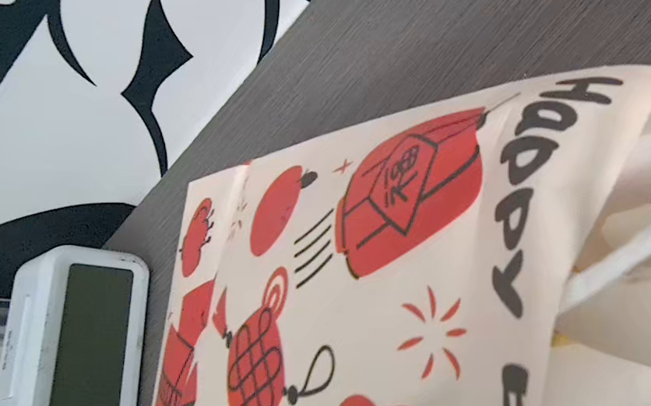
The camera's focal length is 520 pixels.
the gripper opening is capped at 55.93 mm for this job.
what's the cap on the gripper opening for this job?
55.93 mm
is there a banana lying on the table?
no, there isn't
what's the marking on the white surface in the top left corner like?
it has bold, curvy black shapes with pointed tips.
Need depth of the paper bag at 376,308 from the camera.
Approx. 5.6 in
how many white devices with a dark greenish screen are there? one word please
one
